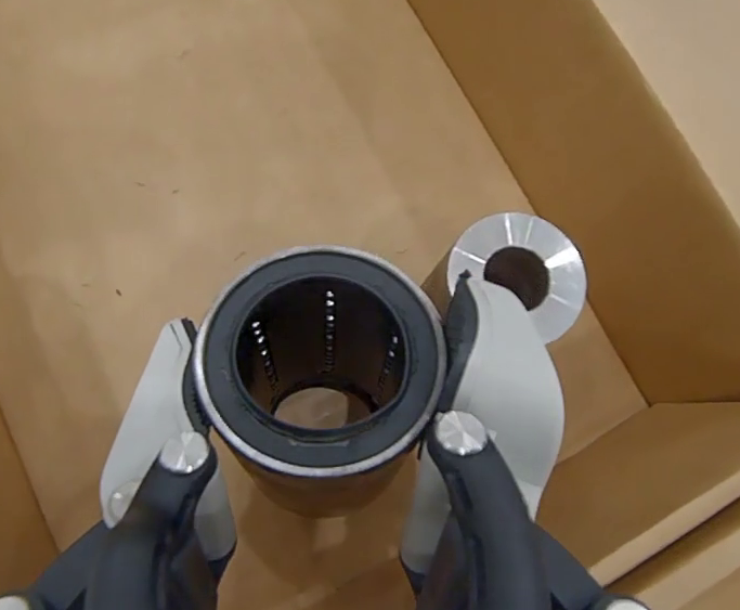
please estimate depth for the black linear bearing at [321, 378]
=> 16.1 cm
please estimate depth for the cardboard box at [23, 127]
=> 18.3 cm
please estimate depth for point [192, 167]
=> 18.8 cm
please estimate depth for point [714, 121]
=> 15.0 cm
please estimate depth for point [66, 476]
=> 15.8 cm
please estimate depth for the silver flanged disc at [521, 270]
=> 14.9 cm
